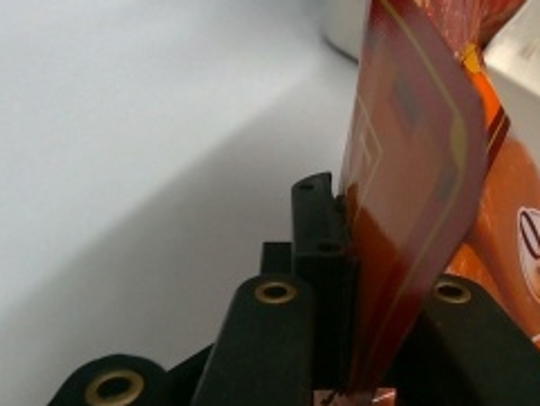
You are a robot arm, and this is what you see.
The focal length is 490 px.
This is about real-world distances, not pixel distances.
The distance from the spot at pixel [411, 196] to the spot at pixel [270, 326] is 27mm.
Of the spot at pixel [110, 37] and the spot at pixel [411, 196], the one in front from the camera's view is the spot at pixel [411, 196].
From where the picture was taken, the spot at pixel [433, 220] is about 62mm away.
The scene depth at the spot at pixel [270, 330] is 65mm.
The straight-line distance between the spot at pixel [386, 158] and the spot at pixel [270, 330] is 32mm.
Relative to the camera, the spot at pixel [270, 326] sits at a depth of 66mm.
